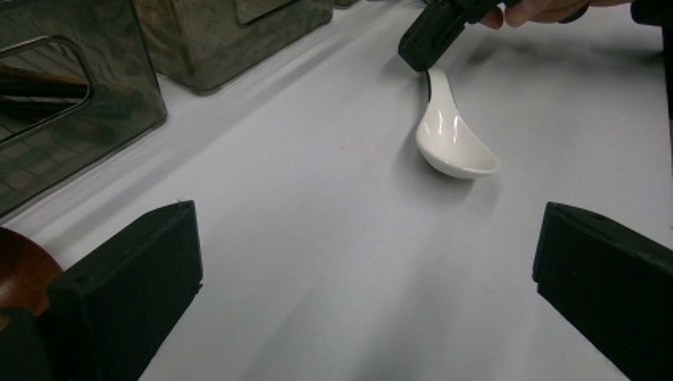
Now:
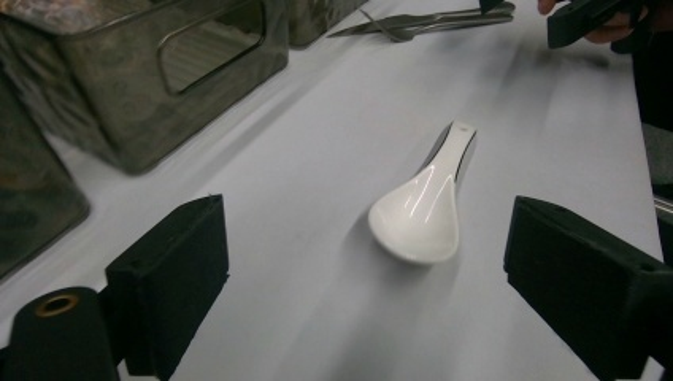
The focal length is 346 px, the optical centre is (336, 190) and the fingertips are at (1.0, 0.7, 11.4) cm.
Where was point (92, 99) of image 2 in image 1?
[179, 18]
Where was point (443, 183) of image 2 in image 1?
[454, 118]
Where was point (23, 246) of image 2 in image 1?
[119, 135]
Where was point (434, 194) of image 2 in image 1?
[451, 125]
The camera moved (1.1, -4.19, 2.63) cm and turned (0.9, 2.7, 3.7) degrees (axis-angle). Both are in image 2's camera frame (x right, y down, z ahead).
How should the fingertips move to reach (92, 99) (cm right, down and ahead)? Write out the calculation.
Match in image 1: (179, 18)
Lens distortion: small
Corrected for the turn = (179, 18) rotated by (-0.9, -2.7, -3.7) degrees = (149, 32)
Shift in y = 32 - 99 = -67 px
Pixels from centre = 32 - 190 = -158 px
Depth = (focal length × move down - pixels from centre × move ahead) / shift = (346 × (-4.19) - (-158) × 2.63) / (-67) = (-1449.74 - (-415.54)) / (-67) = -1034.2 / (-67) = 15.4 cm
Right of the camera = (x - centre x) × depth / focal length = (92 - 336) × 15.4 / 346 = -10.9 cm
Down from the camera = (y - centre y) × depth / focal length = (99 - 190) × 15.4 / 346 = -4.1 cm
From the fingertips = (right, down, depth) - fingertips = (-10.9, -4.1, 15.4) - (1.0, 0.7, 11.4) = (-11.9, -4.8, 4.0) cm
If I closed now, would that point be between the fingertips? no
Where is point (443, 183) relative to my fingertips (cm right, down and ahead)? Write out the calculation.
Match in image 1: (454, 118)
Lens distortion: small
Corrected for the turn = (454, 118) rotated by (-0.9, -2.7, -3.7) degrees = (431, 118)
Shift in y = 118 - 183 = -65 px
Pixels from centre = 118 - 190 = -72 px
Depth = (focal length × move down - pixels from centre × move ahead) / shift = (346 × (-4.19) - (-72) × 2.63) / (-65) = (-1449.74 - (-189.36)) / (-65) = -1260.38 / (-65) = 19.4 cm
Right of the camera = (x - centre x) × depth / focal length = (443 - 336) × 19.4 / 346 = 6.0 cm
Down from the camera = (y - centre y) × depth / focal length = (183 - 190) × 19.4 / 346 = -0.4 cm
From the fingertips = (right, down, depth) - fingertips = (6.0, -0.4, 19.4) - (1.0, 0.7, 11.4) = (5.0, -1.1, 8.0) cm
If I closed now, would that point be between the fingertips? no
